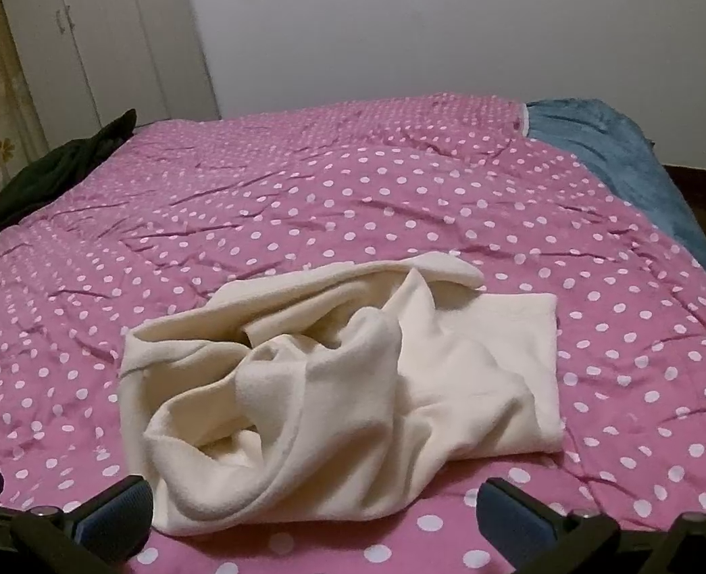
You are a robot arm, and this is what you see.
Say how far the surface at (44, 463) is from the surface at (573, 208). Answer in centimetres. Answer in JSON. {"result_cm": 53.5}
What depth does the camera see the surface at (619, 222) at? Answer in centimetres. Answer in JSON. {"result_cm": 48.1}
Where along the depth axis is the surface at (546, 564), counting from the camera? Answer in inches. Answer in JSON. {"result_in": 2.7}
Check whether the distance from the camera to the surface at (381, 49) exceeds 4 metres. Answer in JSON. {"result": false}
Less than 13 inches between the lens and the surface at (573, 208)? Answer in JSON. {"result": false}
